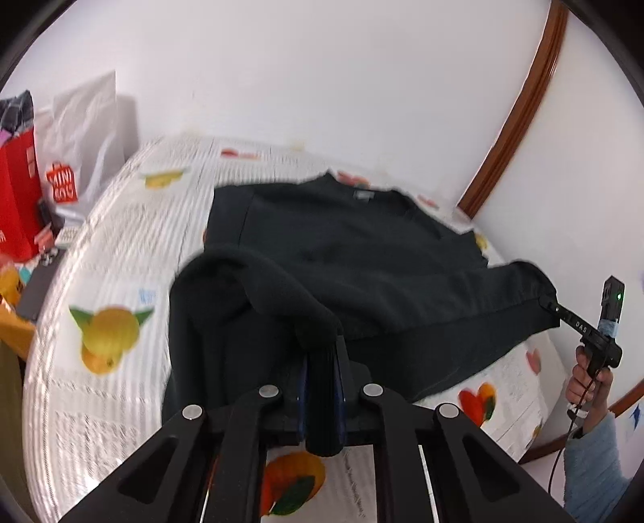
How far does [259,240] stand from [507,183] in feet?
2.80

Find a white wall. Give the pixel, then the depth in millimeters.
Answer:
(322,81), 410 millimeters

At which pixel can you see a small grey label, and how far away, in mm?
[362, 196], 409 mm

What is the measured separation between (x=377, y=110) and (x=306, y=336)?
591mm

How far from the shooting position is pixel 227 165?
1.192ft

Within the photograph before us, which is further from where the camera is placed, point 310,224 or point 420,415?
point 310,224

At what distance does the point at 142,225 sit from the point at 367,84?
532 mm

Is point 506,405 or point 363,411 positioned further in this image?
point 506,405

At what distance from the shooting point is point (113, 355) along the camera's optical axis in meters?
0.14

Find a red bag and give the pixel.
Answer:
(17,193)

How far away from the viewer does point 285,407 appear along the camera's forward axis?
0.231ft

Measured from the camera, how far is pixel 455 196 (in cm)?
74.4

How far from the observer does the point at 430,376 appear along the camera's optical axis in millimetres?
165

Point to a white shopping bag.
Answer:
(88, 133)

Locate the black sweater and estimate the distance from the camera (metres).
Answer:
(362,257), 0.282 metres

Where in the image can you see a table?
(120, 250)

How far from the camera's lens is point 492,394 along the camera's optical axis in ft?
0.74

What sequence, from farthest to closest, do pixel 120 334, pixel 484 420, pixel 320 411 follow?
pixel 484 420 > pixel 120 334 > pixel 320 411

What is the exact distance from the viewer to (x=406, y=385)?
0.519 ft

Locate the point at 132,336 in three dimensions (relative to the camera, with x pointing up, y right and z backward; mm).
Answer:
(-45, -146, -153)

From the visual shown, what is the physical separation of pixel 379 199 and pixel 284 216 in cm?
22.6

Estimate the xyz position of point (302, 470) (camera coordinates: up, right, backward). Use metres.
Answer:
(-0.130, -0.010, -0.133)

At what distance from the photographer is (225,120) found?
1.411 ft
